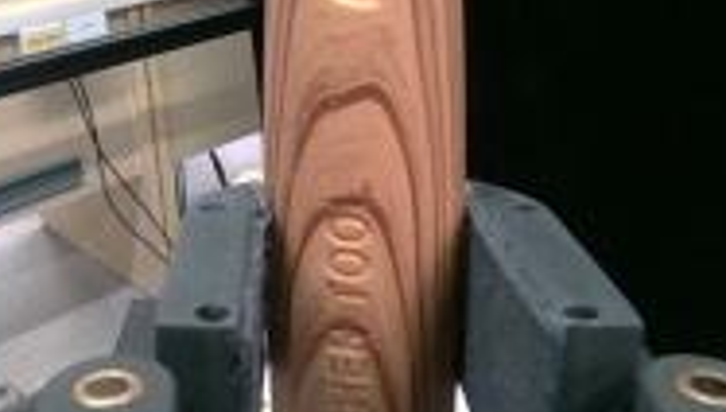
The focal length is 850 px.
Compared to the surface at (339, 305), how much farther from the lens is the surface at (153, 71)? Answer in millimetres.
1526mm.
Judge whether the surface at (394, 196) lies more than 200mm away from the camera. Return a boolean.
false
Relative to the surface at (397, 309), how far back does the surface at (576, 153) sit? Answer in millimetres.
The gap is 1093mm.
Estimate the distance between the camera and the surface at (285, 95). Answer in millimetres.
About 97mm.
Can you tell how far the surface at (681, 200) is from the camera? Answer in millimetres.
I'd estimate 1111mm.
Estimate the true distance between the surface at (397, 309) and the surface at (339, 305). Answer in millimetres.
I get 7mm.
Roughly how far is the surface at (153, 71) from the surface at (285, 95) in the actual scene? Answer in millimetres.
roughly 1602mm
